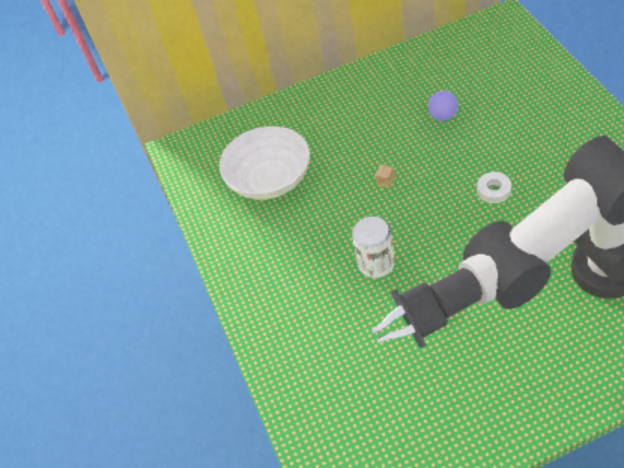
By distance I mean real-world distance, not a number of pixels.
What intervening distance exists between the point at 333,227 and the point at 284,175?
0.622 ft

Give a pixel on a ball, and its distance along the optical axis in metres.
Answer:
(442, 106), 1.815 metres

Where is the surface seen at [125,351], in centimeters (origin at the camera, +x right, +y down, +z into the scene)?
(-55.1, 34.8, 246.9)

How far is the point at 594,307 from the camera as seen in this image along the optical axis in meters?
1.51

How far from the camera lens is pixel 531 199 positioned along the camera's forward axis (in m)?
1.69

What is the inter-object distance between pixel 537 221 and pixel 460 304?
184 mm

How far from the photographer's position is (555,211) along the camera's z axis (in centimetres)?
130.9

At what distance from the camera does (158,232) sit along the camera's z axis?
273.5 centimetres

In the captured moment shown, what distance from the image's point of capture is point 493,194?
5.537 feet

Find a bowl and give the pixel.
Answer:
(265, 161)

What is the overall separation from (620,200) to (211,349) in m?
1.45

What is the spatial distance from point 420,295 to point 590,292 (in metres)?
0.41

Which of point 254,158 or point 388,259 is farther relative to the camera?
point 254,158

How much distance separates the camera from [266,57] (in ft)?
6.67

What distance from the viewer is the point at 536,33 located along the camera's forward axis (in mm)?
1996

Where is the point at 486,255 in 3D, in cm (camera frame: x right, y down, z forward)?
(28.4, 3.4, 133.0)

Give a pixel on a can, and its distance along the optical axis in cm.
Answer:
[373, 247], 154.7 cm

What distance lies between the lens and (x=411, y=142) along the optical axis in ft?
6.04
